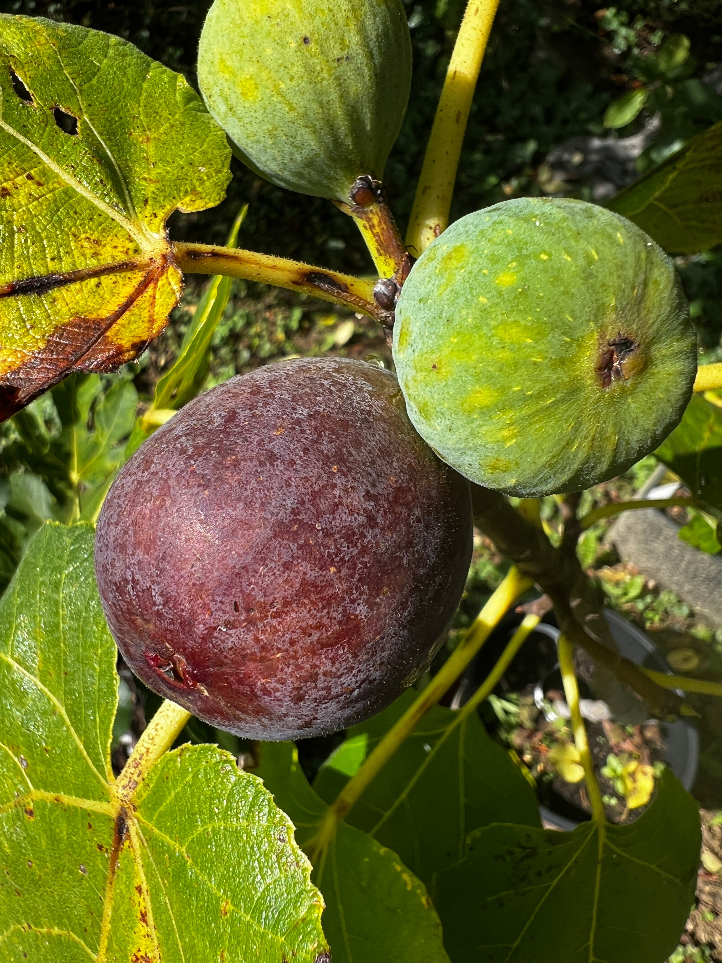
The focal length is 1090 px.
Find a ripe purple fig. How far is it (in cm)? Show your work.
Pixel: (286, 552)
Endpoints: (167, 696), (401, 396)
Span in the image = sqrt((401 - 167)^2 + (696 - 396)^2) = 380 px
True span ≈ 5.3 cm
Distance from the camera = focal length * true span / span in the image = 1090 * 5.3 / 380 = 15.2 cm
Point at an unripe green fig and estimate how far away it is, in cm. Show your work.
Pixel: (544, 345)
Endpoints: (394, 345), (694, 348)
Span in the image = sqrt((694 - 394)^2 + (348 - 345)^2) = 300 px
True span ≈ 3.7 cm
Distance from the camera = focal length * true span / span in the image = 1090 * 3.7 / 300 = 13.4 cm
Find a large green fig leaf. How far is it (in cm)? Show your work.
Pixel: (431, 786)
Endpoints: (320, 772), (535, 799)
Span in the image = sqrt((535 - 320)^2 + (799 - 772)^2) = 217 px
True span ≈ 4.7 cm
Distance from the camera = focal length * true span / span in the image = 1090 * 4.7 / 217 = 23.6 cm
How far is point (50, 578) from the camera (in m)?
0.200
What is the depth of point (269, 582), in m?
0.148
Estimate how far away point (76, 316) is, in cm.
16.4
